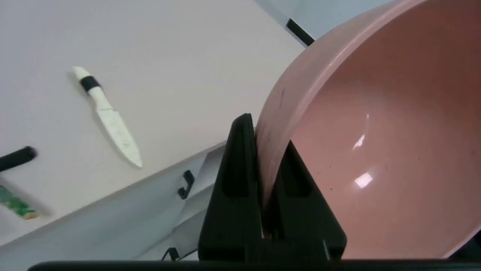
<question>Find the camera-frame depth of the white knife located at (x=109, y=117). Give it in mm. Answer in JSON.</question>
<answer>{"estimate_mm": 369}</answer>
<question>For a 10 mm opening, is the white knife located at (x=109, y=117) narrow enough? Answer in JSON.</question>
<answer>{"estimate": false}</answer>
